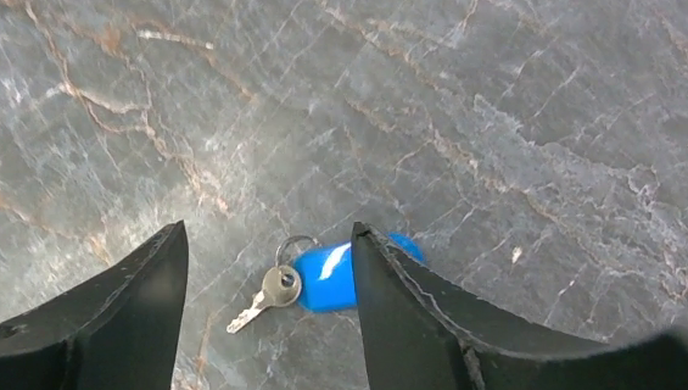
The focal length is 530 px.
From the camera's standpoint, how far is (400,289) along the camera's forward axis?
0.098 metres

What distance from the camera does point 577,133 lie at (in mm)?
205

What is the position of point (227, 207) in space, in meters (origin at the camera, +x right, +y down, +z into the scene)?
(-0.045, 0.005, 0.198)

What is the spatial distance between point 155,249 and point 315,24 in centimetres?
12.9

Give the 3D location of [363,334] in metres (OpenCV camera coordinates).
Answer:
(0.004, 0.034, 0.134)

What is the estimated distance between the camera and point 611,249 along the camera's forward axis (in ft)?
0.652

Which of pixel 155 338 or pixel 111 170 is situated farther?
pixel 111 170

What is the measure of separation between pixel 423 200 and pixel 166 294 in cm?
11.0

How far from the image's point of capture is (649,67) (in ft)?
0.689

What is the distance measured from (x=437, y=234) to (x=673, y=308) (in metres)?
0.081

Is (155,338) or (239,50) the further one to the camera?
(239,50)

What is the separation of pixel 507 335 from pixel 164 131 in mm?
163

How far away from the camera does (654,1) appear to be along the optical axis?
0.214 meters

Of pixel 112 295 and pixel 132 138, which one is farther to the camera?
pixel 132 138

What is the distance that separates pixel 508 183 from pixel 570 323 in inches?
2.06

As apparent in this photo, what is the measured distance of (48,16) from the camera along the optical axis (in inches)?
8.27

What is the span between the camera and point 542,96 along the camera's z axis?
208 mm

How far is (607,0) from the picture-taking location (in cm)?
21.4

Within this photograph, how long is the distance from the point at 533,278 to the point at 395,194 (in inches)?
2.21

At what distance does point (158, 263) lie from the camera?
0.109 m

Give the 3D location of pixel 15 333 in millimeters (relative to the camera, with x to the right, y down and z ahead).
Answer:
(-47, 20, 70)
